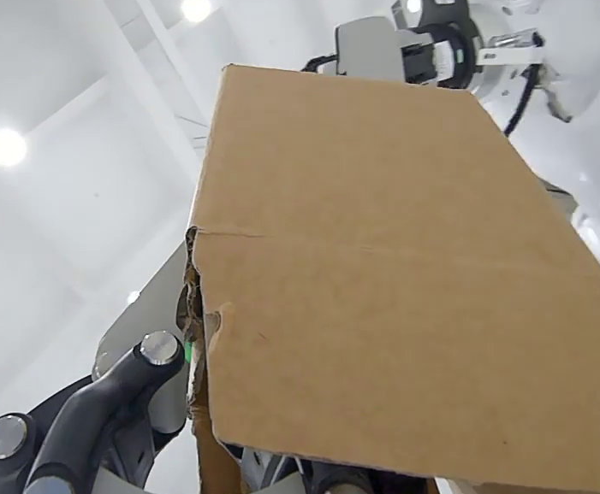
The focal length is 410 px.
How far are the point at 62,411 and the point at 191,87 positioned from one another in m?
4.168

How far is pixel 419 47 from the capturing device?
0.915 ft

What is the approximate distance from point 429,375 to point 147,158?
4020 millimetres

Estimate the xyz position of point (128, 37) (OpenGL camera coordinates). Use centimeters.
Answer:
(-152.1, 185.5, -331.2)

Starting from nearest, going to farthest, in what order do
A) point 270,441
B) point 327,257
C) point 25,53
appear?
point 270,441 → point 327,257 → point 25,53

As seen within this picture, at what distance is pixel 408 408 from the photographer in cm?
6.6

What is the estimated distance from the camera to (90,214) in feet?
11.655

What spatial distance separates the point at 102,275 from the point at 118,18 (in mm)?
2394

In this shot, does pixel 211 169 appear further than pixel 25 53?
No

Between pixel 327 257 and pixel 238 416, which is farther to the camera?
pixel 327 257

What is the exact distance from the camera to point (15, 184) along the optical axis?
10.296 ft

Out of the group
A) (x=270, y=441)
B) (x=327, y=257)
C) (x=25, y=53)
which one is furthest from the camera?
(x=25, y=53)

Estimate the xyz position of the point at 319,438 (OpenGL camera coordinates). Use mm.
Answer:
(2, -27, -60)

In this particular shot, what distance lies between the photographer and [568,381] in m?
0.075

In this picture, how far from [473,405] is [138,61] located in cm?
395.6

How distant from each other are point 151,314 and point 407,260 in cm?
5.8

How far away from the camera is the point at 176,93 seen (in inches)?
147.35

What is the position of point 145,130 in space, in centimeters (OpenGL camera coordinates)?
(-148.1, 108.4, -361.3)

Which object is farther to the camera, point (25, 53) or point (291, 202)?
point (25, 53)

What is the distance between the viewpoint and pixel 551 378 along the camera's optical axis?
7.5 centimetres

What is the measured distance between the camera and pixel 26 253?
3.352 metres

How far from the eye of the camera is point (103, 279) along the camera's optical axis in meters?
3.788

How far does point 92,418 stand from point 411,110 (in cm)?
11.6
